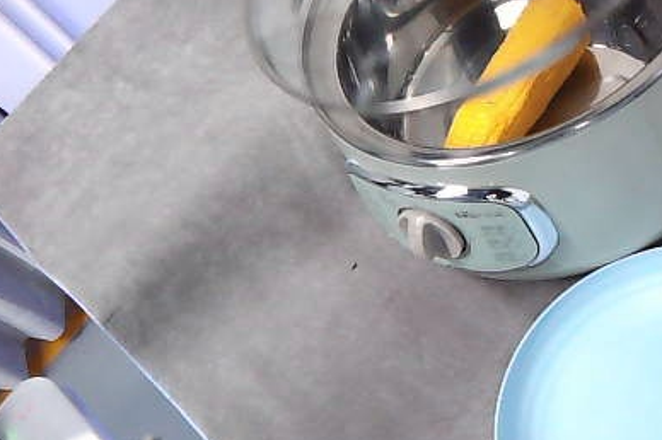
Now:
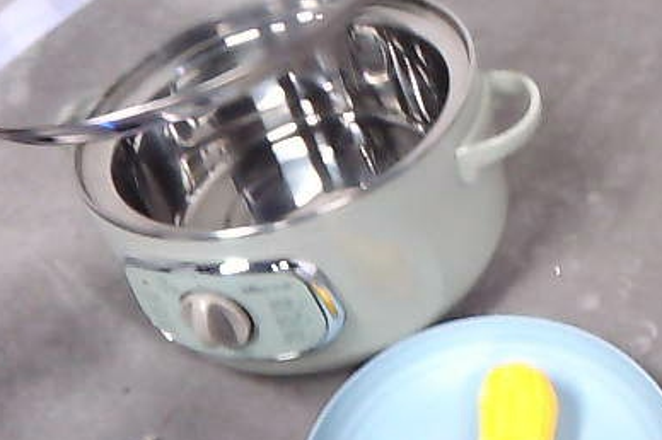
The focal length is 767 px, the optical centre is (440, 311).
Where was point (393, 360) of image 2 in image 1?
[606, 283]
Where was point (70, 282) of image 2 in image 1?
[307, 143]
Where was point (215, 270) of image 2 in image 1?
[431, 193]
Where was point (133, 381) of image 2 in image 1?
[360, 257]
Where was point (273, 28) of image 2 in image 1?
out of view
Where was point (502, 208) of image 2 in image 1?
out of view
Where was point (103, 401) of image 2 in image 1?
[333, 274]
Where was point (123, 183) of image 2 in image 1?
[349, 74]
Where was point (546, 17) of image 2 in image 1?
out of view
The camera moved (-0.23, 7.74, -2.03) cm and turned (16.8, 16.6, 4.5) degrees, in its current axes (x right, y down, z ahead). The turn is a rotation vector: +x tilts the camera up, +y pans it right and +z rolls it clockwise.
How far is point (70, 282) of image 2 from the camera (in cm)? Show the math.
Same point in image 1: (307, 143)
Lens distortion: small
With the camera's turn undone = (307, 143) rotated by (-16.8, -16.6, -4.5) degrees = (57, 388)
Shift in y = 388 - 282 = 106 px
Pixels from centre = 388 - 311 = 77 px
Depth = (focal length * move down - pixels from centre * move ahead) / shift = (767 * 7.74 - 77 * (-2.03)) / 106 = (5936.58 - (-156.31)) / 106 = 6092.89 / 106 = 57.5 cm
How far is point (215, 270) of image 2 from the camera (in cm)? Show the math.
Same point in image 1: (431, 193)
Lens distortion: small
With the camera's turn undone = (431, 193) rotated by (-16.8, -16.6, -4.5) degrees = (200, 431)
Shift in y = 431 - 270 = 161 px
Pixels from centre = 431 - 311 = 120 px
Depth = (focal length * move down - pixels from centre * move ahead) / shift = (767 * 7.74 - 120 * (-2.03)) / 161 = (5936.58 - (-243.6)) / 161 = 6180.18 / 161 = 38.4 cm
